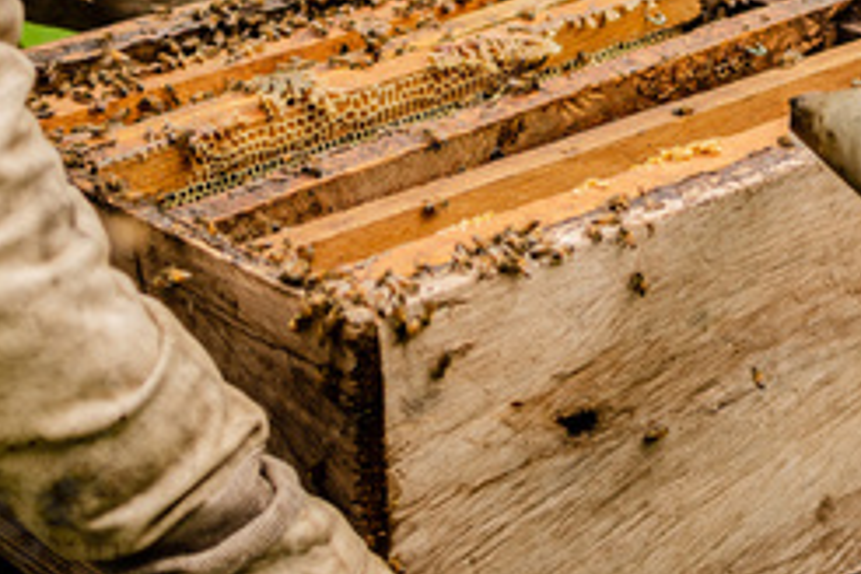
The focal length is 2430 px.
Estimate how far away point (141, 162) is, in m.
1.347
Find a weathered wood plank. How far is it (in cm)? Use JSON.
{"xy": [600, 152], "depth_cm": 134.7}
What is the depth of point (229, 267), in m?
1.239
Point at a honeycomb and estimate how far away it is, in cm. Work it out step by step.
Pixel: (341, 110)
Opposite edges: (106, 176), (554, 43)
Apparent size = √((554 − 106)² + (176 − 43)²) = 467 px
Real size ≈ 27.0 cm
Depth = focal length × real size / apparent size = 2430 × 27.0 / 467 = 140.5 cm
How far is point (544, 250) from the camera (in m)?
1.225
